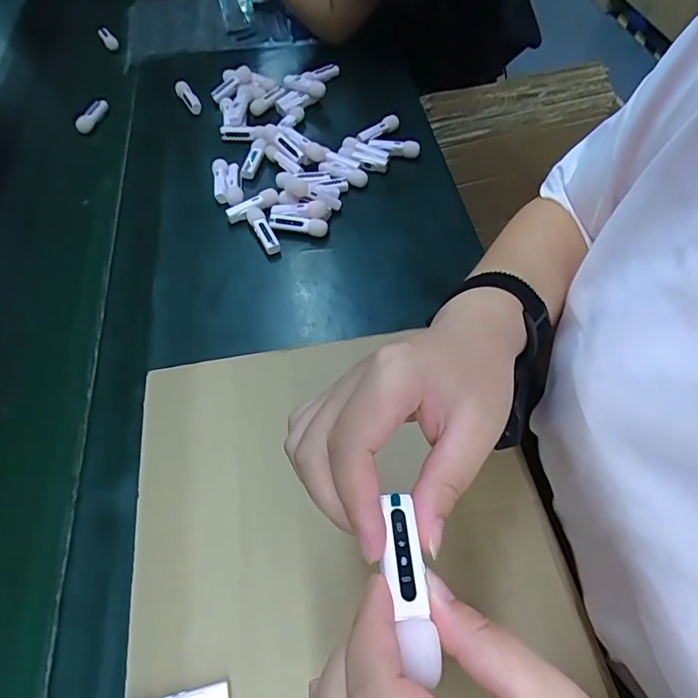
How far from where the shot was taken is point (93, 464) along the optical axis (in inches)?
15.98

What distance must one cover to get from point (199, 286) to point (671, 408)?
1.401 feet

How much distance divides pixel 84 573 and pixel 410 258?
405mm

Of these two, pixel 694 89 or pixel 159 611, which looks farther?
pixel 159 611

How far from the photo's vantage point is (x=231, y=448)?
395 mm

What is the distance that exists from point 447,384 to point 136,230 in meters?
0.485

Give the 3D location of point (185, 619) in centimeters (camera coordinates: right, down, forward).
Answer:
(-10.9, 18.0, 32.1)

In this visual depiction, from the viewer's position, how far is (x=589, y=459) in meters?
0.252

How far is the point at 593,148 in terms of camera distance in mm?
336

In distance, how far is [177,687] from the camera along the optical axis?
0.295 metres

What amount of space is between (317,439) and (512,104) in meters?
0.705

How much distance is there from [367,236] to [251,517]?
321 mm

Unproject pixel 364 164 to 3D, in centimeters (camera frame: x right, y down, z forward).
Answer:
(1.9, -22.6, 59.0)

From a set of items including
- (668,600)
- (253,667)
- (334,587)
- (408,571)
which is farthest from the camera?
(334,587)

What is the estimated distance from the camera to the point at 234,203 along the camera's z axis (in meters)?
0.561

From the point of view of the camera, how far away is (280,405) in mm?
414

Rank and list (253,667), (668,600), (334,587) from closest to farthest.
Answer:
1. (668,600)
2. (253,667)
3. (334,587)

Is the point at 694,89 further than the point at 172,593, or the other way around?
the point at 172,593

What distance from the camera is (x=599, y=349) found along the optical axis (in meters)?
0.261

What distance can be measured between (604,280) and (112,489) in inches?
15.31

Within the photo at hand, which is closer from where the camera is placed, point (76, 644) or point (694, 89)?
point (694, 89)

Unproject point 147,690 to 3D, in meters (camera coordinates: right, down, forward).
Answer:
(-0.122, 0.207, 0.292)

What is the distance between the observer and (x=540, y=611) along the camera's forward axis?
1.086ft
